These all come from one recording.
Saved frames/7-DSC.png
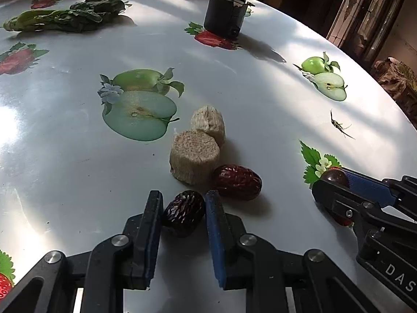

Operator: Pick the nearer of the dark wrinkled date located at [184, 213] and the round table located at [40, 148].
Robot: the dark wrinkled date
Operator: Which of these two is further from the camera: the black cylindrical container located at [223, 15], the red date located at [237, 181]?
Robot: the black cylindrical container
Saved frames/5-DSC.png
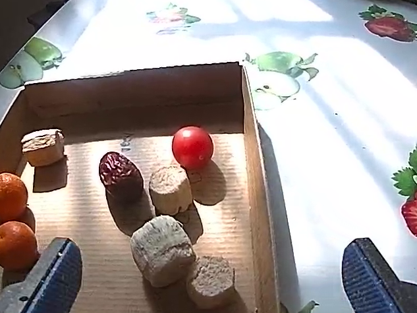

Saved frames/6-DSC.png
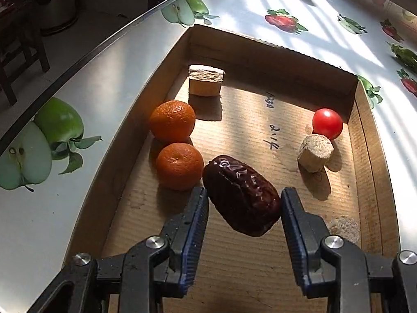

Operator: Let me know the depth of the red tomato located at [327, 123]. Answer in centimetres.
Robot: about 22.4 cm
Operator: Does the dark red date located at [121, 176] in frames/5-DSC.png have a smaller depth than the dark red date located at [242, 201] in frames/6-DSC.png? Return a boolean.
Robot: false
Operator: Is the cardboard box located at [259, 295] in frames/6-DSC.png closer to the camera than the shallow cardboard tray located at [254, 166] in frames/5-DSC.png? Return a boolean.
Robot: true
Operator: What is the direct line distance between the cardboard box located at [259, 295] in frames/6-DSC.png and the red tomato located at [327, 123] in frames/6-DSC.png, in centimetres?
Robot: about 15.7 cm
